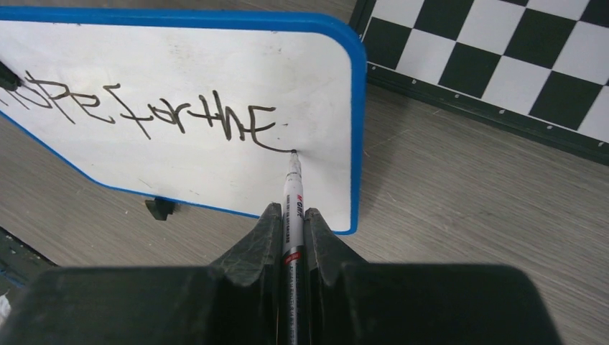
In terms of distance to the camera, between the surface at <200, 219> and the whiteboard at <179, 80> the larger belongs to the surface at <200, 219>.
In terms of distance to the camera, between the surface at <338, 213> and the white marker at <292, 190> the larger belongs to the surface at <338, 213>.
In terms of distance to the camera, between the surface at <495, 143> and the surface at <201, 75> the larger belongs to the surface at <495, 143>.
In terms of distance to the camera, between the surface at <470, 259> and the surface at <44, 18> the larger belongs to the surface at <470, 259>.
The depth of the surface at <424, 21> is 10 inches.
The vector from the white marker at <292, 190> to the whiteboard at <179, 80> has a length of 3 inches.
